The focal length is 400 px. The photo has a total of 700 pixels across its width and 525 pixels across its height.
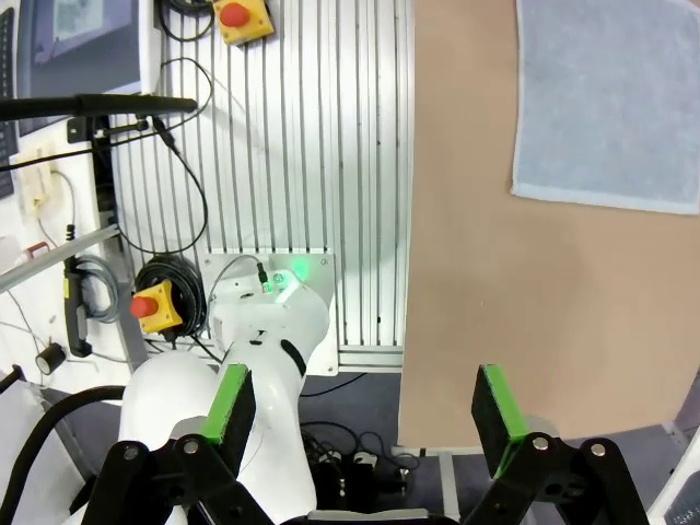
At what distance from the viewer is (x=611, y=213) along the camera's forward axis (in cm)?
46.6

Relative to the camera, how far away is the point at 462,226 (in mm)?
493

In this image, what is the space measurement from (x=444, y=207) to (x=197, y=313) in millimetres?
486

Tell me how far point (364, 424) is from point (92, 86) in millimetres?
1653

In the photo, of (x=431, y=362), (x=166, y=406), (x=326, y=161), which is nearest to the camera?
(x=166, y=406)

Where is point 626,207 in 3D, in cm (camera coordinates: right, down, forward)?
(38.4, -9.0, 45.9)

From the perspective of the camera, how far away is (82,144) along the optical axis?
57.6cm

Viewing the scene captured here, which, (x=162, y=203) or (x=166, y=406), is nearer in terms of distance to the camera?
(x=166, y=406)

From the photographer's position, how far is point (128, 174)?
2.113 ft

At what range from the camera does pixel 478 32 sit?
0.406m

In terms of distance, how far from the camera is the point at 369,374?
1.631 m

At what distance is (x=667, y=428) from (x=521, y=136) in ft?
3.381

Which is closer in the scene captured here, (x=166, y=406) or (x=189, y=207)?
(x=166, y=406)

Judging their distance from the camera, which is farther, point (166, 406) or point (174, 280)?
point (174, 280)

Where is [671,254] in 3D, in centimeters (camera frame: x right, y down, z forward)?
(49.5, -2.7, 47.4)

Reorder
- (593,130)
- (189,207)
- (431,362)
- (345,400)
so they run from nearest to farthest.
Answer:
(593,130)
(431,362)
(189,207)
(345,400)

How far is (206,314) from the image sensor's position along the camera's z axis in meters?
0.709

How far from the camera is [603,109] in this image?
0.420 meters

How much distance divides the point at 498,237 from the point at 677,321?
1.268 ft

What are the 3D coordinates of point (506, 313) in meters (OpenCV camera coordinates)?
(0.217, 0.059, 0.528)

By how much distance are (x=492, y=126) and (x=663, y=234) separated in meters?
0.321

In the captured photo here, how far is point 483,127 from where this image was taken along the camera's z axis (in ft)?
1.469

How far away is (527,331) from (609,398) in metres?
0.240
